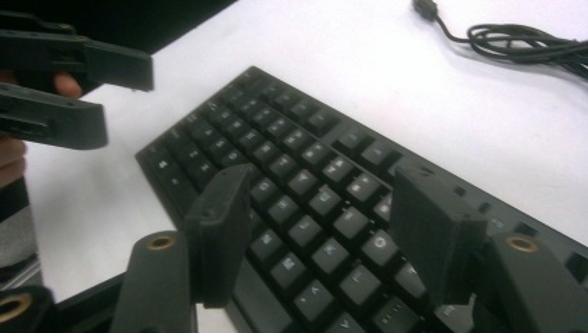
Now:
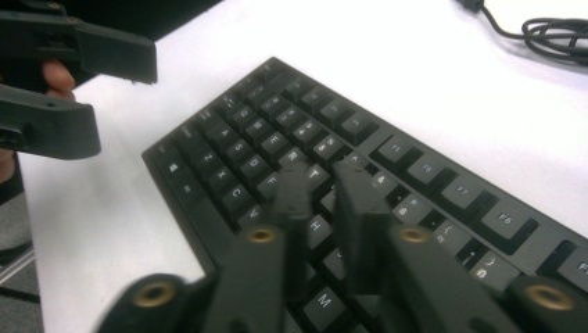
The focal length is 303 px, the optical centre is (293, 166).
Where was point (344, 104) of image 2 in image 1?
[311, 103]
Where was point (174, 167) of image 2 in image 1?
[163, 163]
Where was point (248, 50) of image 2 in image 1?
[233, 61]
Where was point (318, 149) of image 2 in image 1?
[287, 141]
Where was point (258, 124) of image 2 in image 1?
[237, 123]
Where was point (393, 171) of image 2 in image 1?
[349, 156]
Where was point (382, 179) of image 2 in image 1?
[340, 163]
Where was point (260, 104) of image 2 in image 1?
[239, 107]
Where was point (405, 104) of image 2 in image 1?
[368, 102]
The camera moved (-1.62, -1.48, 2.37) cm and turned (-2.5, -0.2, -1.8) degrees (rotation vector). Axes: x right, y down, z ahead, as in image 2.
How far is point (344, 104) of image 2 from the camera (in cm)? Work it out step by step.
Same point in image 1: (311, 103)
Lens distortion: small
Without the rotation = (311, 103) rotated by (2.5, 0.2, 1.8) degrees = (314, 90)
Shift in x = 314 - 344 = -30 px
Pixels from centre = 314 - 293 = 21 px
Depth = (focal length × move right - pixels from centre × move ahead) / shift = (303 × (-1.62) - 21 × 2.37) / (-30) = (-490.86 - 49.77) / (-30) = -540.63 / (-30) = 18.0 cm
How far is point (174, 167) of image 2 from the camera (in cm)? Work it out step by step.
Same point in image 1: (163, 163)
Lens distortion: small
Without the rotation = (163, 163) rotated by (2.5, 0.2, 1.8) degrees = (164, 146)
Shift in y = 146 - 167 = -21 px
Pixels from centre = 146 - 166 = -20 px
Depth = (focal length × move down - pixels from centre × move ahead) / shift = (303 × (-1.48) - (-20) × 2.37) / (-21) = (-448.44 - (-47.4)) / (-21) = -401.04 / (-21) = 19.1 cm
